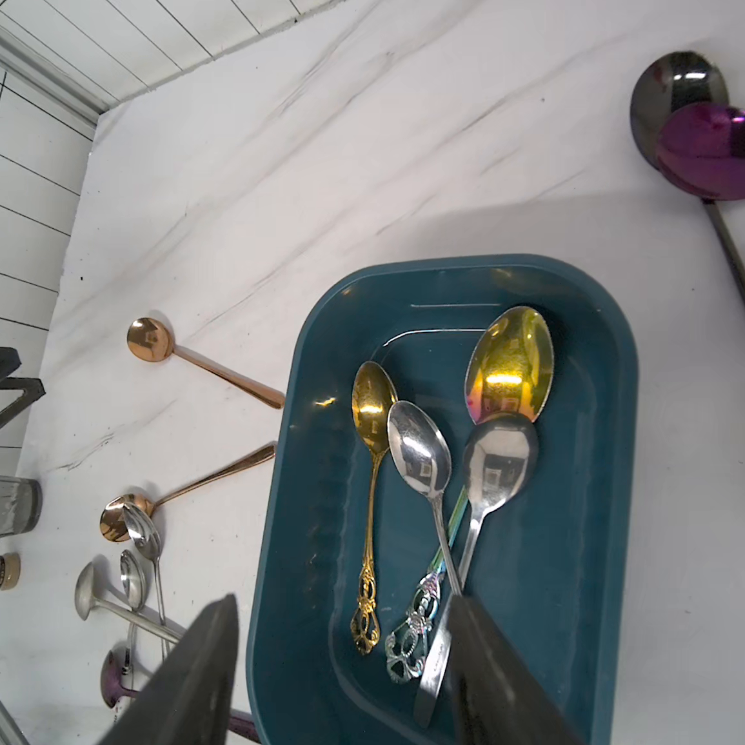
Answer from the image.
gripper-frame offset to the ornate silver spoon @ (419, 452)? right by 43 millimetres, down by 57 millimetres and forward by 139 millimetres
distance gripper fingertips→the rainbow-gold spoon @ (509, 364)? 154 millimetres
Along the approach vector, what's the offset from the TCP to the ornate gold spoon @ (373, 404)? 165 millimetres
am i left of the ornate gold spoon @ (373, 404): yes
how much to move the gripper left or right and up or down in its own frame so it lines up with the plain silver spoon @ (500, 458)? right by 81 millimetres and down by 48 millimetres
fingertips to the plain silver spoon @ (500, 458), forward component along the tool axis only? 122 millimetres
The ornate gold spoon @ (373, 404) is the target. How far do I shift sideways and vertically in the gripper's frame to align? right by 18 millimetres and down by 43 millimetres
